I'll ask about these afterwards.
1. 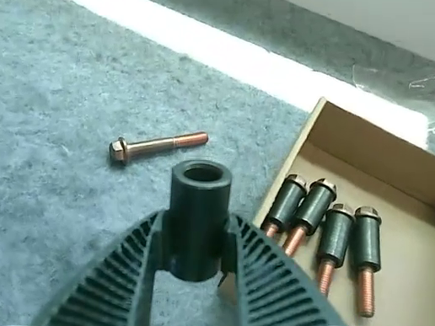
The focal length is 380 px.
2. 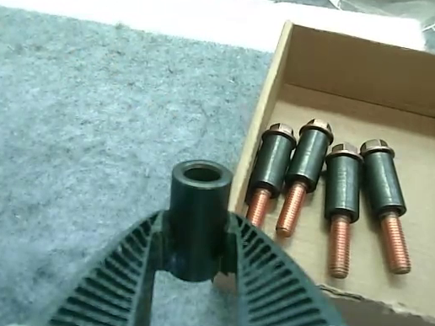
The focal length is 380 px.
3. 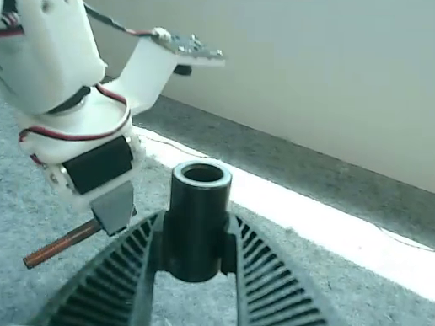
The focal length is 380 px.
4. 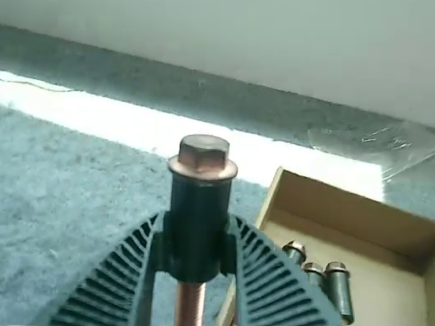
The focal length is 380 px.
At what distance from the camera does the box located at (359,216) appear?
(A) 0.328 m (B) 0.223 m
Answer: A
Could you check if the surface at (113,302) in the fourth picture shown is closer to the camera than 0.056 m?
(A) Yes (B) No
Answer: B
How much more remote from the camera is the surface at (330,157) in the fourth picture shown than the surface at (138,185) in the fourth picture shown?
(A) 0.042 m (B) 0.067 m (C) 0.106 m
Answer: B
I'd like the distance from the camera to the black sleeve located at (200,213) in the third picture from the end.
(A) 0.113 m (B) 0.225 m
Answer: A
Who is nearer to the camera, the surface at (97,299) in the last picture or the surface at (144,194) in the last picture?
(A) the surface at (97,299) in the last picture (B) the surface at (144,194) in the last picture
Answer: A
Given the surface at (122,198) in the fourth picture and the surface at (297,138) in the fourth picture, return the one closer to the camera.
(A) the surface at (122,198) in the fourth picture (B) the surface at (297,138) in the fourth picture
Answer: A
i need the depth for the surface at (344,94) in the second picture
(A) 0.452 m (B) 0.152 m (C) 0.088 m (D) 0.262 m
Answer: D
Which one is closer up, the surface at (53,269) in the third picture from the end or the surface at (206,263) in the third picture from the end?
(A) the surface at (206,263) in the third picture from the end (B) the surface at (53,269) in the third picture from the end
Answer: A
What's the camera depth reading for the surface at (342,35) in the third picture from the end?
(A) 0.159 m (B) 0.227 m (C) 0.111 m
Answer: B
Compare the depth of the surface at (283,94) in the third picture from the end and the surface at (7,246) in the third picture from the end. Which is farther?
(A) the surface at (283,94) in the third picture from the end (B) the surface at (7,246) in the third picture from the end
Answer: A
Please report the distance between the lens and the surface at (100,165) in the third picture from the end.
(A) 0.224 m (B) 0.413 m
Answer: A
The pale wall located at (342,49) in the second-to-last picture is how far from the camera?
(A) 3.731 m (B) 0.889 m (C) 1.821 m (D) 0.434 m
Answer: D
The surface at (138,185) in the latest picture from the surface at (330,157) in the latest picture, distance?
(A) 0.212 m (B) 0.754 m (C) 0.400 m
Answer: A
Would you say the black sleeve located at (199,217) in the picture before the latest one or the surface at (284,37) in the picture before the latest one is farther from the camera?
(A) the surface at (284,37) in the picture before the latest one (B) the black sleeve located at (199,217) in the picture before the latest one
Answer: A
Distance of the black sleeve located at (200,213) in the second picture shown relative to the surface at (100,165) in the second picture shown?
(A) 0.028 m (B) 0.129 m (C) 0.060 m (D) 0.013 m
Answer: B
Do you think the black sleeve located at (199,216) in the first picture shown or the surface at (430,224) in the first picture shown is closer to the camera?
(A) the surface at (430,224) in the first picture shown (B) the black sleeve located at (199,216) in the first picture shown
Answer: B
